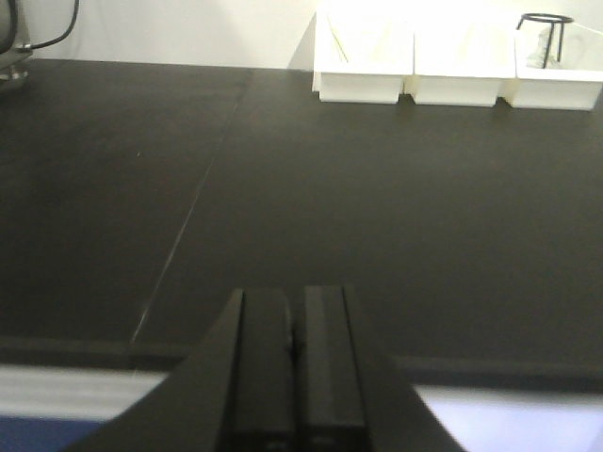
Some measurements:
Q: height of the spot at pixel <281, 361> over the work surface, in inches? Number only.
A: 6.9
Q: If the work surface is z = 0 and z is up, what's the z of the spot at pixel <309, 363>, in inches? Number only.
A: 7.0
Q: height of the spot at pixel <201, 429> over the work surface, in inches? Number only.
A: 7.3
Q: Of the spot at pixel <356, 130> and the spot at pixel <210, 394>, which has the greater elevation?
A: spot at pixel <210, 394>
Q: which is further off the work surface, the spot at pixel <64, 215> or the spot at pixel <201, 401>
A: spot at pixel <201, 401>
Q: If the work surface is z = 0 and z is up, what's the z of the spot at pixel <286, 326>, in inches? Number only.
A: 6.9
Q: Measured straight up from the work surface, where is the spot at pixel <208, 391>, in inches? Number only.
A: 7.2
